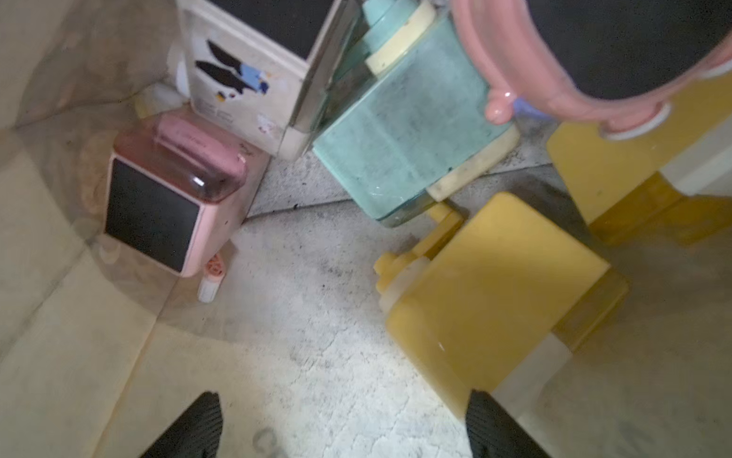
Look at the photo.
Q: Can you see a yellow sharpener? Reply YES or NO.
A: YES
